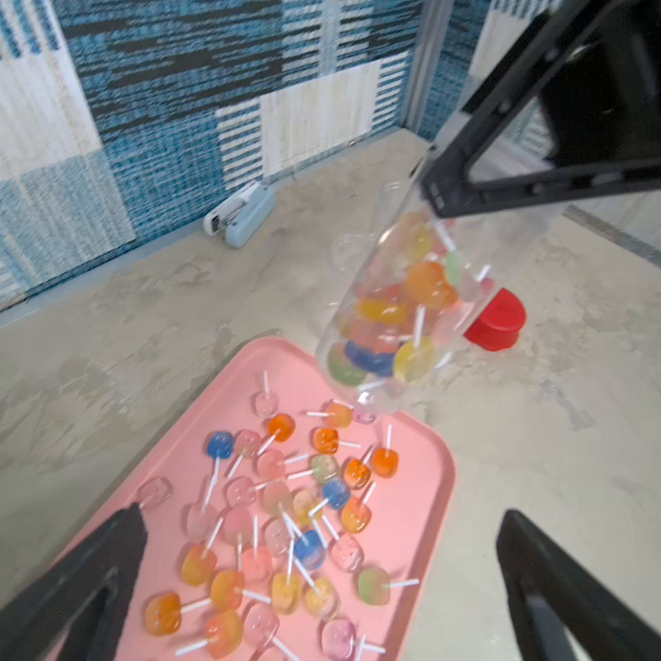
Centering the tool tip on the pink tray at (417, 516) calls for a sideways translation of 76 millimeters to the right.
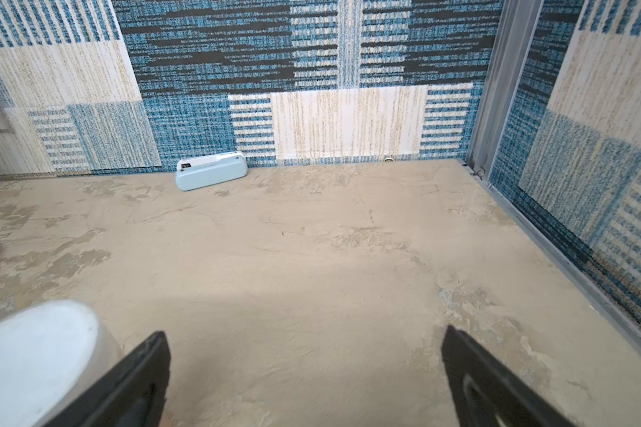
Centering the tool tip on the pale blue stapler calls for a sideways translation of 151 millimeters to the left.
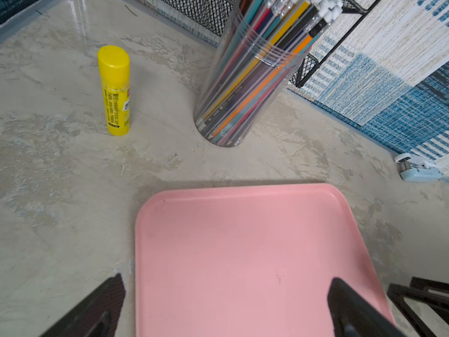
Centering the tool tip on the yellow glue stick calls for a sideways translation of 101 millimeters to the left.
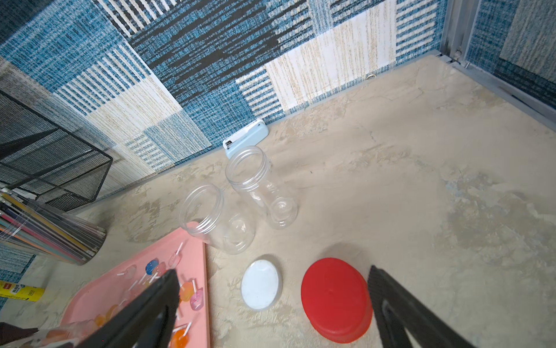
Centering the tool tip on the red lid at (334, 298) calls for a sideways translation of 59 millimeters to the right.
